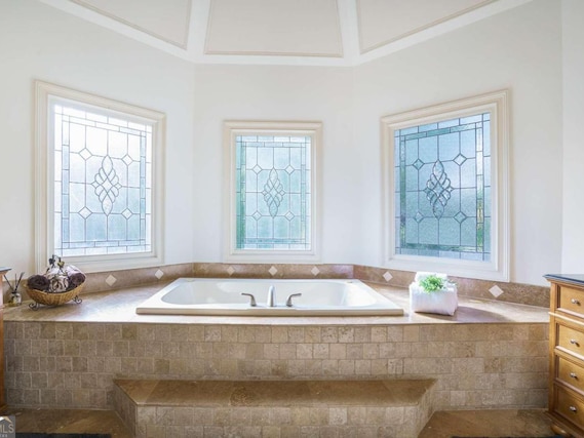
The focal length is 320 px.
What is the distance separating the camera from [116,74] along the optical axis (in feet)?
8.69

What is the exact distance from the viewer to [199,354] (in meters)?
1.84

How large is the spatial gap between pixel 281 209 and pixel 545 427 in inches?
92.3

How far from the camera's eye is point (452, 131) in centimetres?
270

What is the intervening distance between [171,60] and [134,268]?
6.45 ft

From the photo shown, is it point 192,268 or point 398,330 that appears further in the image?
point 192,268

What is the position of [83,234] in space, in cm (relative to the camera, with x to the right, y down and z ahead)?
(-172, 13, 254)

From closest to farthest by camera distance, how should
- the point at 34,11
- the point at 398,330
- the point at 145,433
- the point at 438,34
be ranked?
the point at 145,433, the point at 398,330, the point at 34,11, the point at 438,34

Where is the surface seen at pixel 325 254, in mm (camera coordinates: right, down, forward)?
(325, 353, 3133)

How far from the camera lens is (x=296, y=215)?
10.3ft

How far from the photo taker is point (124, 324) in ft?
6.02

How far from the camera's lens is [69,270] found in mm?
2220

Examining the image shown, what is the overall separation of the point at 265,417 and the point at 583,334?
5.55ft

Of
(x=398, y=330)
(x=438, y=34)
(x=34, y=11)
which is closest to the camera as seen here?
(x=398, y=330)

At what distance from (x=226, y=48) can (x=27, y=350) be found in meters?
2.84

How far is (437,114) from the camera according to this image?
2.71 meters

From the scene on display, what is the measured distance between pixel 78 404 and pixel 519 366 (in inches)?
103

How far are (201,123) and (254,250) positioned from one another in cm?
135

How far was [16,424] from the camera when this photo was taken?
166 centimetres

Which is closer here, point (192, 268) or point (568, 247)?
point (568, 247)

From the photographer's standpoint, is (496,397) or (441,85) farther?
(441,85)

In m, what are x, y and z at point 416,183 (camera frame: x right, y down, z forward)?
(1.10, -0.32, 2.88)

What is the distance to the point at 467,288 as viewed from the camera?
2603mm
